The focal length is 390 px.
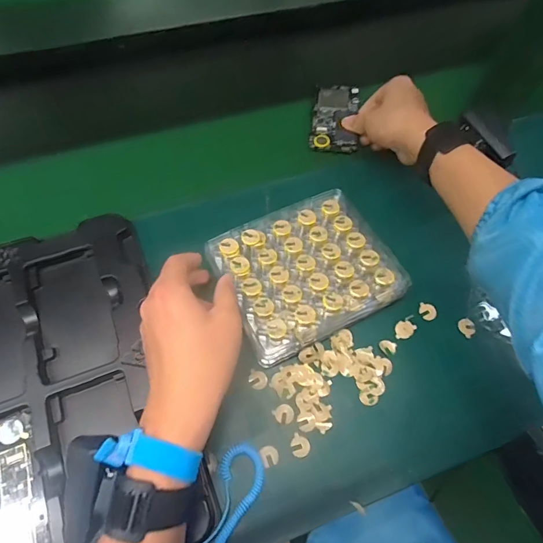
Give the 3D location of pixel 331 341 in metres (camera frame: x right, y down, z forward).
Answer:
(0.063, 0.073, 0.409)

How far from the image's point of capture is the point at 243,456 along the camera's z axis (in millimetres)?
355

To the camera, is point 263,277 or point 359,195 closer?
point 263,277

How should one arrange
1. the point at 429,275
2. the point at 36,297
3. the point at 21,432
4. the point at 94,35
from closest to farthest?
1. the point at 21,432
2. the point at 36,297
3. the point at 429,275
4. the point at 94,35

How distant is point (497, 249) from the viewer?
12.89 inches

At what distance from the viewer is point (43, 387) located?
1.193 feet

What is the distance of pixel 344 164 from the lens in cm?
55.6

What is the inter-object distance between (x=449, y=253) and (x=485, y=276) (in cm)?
14.3

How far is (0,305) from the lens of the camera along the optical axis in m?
0.393

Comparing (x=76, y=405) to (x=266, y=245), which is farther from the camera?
(x=266, y=245)

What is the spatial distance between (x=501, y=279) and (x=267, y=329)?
0.206 m

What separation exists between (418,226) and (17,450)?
48.6cm

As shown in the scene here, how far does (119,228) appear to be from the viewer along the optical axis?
1.399ft

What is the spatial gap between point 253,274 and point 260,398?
0.402ft

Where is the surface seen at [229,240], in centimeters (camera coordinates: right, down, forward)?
(-4.5, -3.3, 41.8)

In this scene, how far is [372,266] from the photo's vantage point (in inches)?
16.28

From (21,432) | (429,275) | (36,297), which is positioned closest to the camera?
(21,432)

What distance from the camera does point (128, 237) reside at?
43.1cm

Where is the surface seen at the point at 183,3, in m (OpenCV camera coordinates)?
(-0.224, -0.679, 0.996)

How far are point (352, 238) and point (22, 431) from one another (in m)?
0.366

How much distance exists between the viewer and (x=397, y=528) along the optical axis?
1.556ft

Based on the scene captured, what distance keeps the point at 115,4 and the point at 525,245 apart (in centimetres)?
110.5
